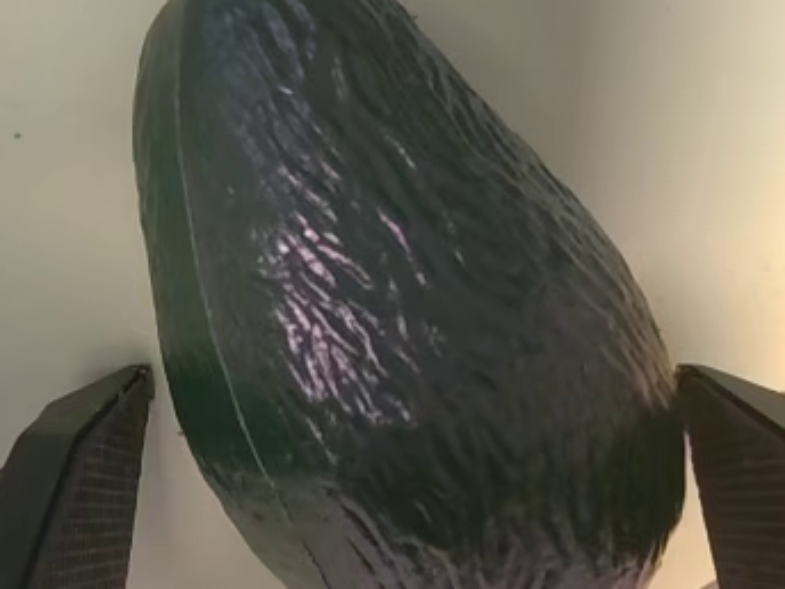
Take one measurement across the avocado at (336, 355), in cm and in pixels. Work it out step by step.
Real size ≈ 5.3 cm
Edges: (203, 477), (543, 166)
Size in the image = sqrt((543 - 203)^2 + (477 - 166)^2) = 461 px
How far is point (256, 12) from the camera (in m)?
0.088
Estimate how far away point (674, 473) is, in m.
0.111
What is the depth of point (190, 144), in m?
0.093
